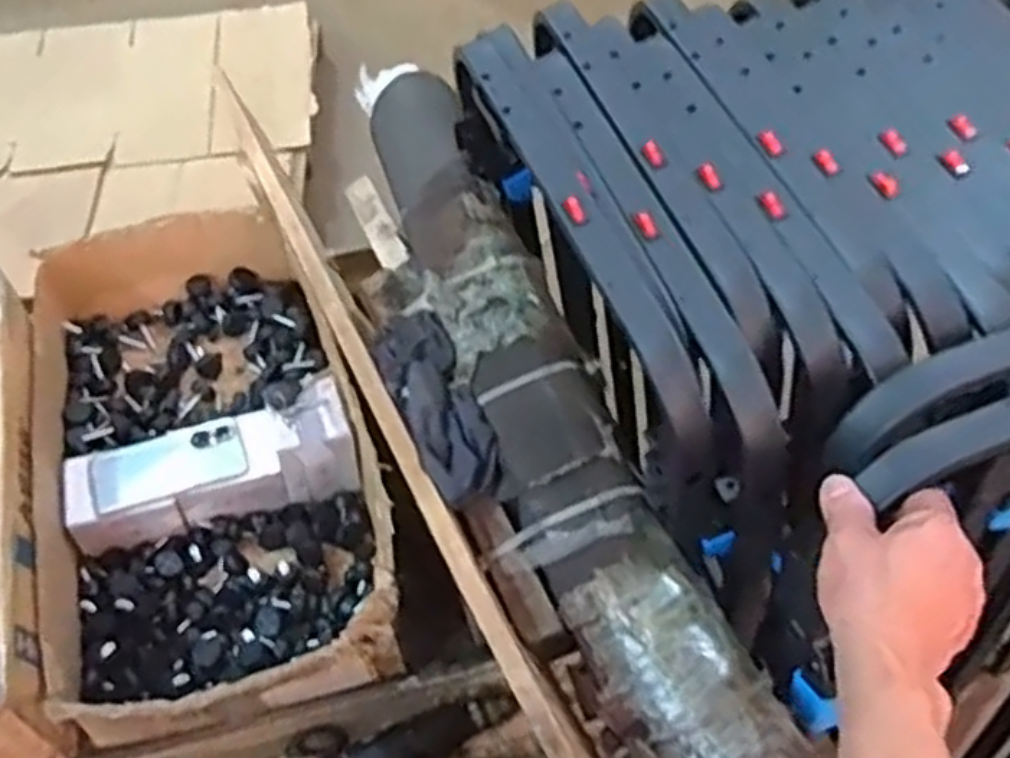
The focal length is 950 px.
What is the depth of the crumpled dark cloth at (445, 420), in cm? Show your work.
Endpoints: (395, 313), (481, 496)
True size ≈ 19.8 cm
Size in the image = √((481 - 395)² + (496 - 313)²) = 202 px
Distance from the camera = focal length · true size / size in the image = 950 · 19.8 / 202 = 93.1 cm
